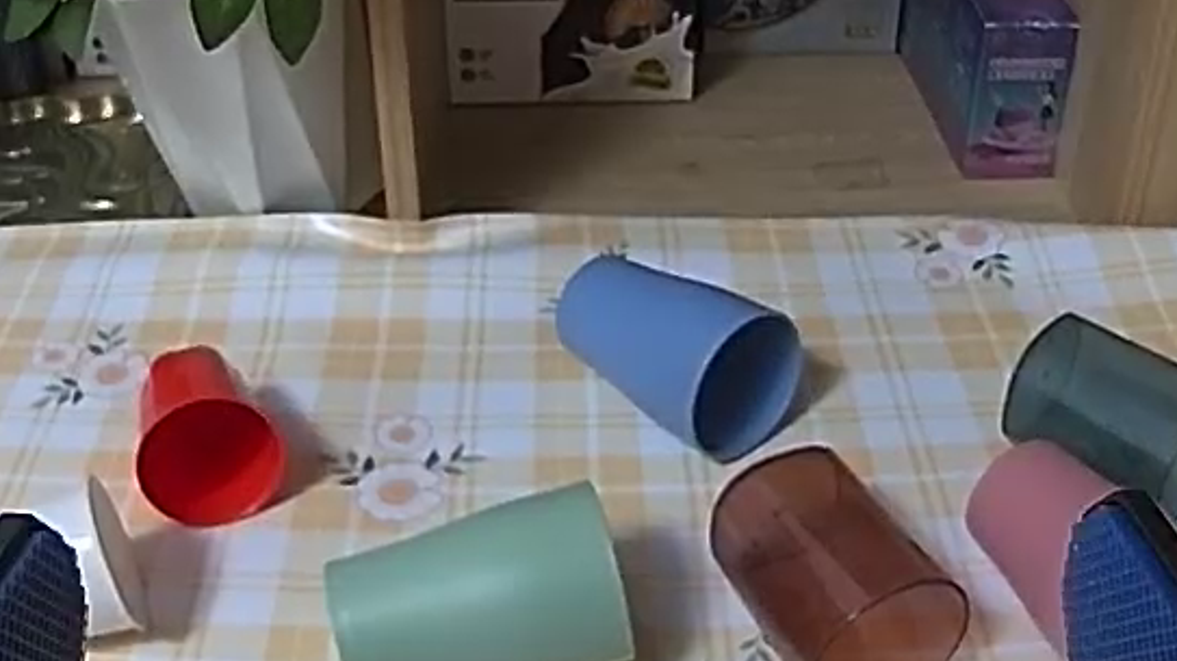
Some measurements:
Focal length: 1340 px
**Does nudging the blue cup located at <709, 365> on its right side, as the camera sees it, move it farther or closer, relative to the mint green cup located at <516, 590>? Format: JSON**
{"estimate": "closer"}

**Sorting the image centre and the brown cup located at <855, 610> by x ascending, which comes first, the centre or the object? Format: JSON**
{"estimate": "the centre"}

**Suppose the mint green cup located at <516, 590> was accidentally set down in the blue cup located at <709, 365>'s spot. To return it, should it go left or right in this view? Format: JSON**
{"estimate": "left"}

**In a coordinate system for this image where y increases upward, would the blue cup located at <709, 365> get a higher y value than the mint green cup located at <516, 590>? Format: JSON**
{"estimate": "yes"}

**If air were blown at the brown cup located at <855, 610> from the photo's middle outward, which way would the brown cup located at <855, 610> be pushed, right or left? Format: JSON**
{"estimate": "right"}

